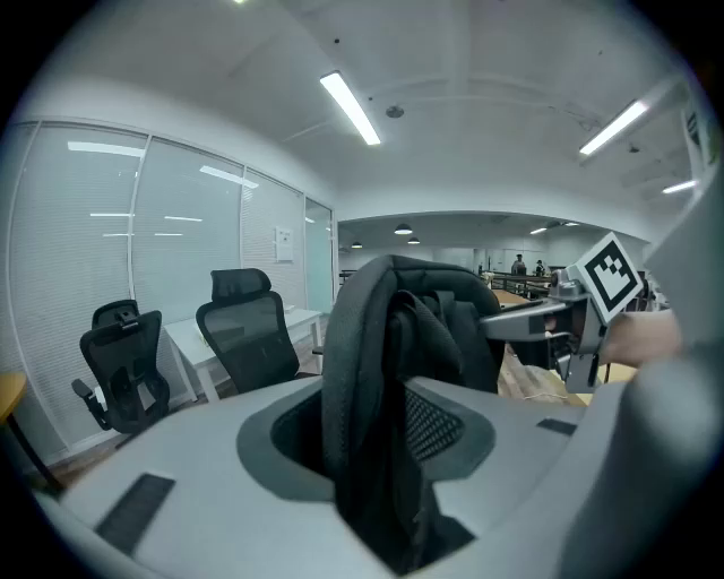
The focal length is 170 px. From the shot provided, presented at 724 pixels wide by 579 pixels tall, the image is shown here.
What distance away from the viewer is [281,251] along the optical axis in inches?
84.52

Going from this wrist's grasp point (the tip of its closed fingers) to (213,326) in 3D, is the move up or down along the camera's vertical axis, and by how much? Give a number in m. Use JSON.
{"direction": "down", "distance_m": 0.106}

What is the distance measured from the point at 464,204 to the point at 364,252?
4.06 metres

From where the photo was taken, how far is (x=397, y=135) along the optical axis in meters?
2.34

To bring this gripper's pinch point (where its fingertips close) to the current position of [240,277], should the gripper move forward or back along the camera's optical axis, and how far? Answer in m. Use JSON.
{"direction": "forward", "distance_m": 0.680}

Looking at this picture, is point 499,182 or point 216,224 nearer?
point 216,224

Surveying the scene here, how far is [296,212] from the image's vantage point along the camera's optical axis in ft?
7.73

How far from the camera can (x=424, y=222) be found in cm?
551.2

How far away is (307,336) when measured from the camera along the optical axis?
262.1 cm

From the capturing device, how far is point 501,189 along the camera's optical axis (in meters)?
2.10

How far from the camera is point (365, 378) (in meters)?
0.09

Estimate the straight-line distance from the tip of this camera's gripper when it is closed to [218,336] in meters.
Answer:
0.83

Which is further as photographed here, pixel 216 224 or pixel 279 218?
pixel 279 218

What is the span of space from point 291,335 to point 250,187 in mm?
1971

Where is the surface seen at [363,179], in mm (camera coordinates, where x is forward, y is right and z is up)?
(3019, 37, 2186)

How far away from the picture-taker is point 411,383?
0.302 feet

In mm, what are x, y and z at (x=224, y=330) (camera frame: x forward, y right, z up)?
(660, -640, -192)

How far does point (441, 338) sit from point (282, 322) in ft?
3.45

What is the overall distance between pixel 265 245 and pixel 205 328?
63.49 inches

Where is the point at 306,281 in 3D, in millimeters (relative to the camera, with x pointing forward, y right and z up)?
(2630, -886, 140)

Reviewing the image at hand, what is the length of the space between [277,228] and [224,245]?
0.78 metres

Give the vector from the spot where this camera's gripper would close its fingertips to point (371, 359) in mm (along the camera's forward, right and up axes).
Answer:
(-13, -2, 12)

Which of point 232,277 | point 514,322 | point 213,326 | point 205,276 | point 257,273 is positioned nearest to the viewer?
point 514,322

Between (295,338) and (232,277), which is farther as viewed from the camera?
(295,338)

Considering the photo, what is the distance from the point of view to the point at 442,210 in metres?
2.60

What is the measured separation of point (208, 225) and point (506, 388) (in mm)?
3282

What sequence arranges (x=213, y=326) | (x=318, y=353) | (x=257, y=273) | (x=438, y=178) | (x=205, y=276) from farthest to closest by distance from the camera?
(x=438, y=178) → (x=205, y=276) → (x=318, y=353) → (x=257, y=273) → (x=213, y=326)
